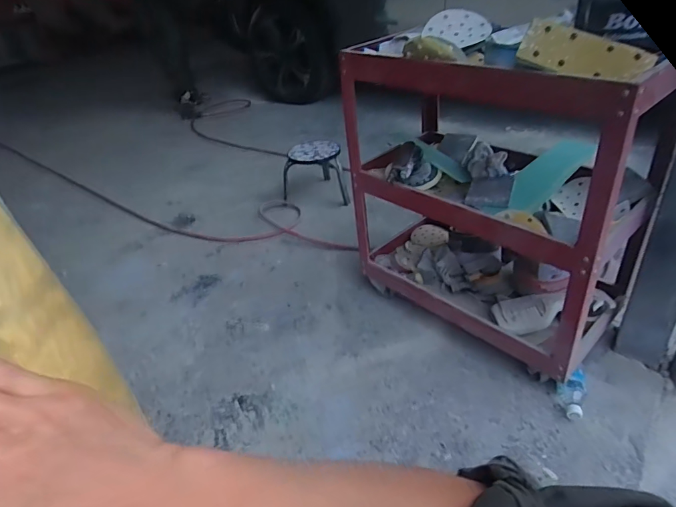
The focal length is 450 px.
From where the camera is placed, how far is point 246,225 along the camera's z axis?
1.827 metres

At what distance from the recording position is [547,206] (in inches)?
39.42

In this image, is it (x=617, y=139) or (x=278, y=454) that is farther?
(x=278, y=454)

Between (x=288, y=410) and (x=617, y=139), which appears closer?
(x=617, y=139)

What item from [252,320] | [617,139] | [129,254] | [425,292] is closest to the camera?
[617,139]

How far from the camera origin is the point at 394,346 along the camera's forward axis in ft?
4.068

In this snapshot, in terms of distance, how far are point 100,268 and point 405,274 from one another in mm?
1159

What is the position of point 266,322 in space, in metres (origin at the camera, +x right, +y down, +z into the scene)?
(-0.218, 0.211, 1.364)

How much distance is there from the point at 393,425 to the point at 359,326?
1.089 ft

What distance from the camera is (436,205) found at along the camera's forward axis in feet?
3.401

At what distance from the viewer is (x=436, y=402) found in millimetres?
1090

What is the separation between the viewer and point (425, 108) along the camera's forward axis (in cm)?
132.2

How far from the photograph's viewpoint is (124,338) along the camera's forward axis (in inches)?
53.14

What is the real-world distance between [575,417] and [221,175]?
186.1 cm

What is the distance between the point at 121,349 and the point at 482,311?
1.042 m

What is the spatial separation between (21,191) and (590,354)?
244.9cm

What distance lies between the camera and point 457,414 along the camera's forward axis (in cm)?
105.3

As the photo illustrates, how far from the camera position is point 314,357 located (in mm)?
1230

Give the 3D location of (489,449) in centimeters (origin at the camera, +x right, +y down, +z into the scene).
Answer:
(32.8, 42.5, 97.4)

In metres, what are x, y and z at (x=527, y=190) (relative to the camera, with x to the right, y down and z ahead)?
(0.439, -0.146, 1.041)

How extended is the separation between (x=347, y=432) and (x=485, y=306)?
1.635 feet

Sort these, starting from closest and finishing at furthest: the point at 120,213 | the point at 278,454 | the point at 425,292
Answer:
the point at 278,454 < the point at 425,292 < the point at 120,213

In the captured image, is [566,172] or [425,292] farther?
[425,292]
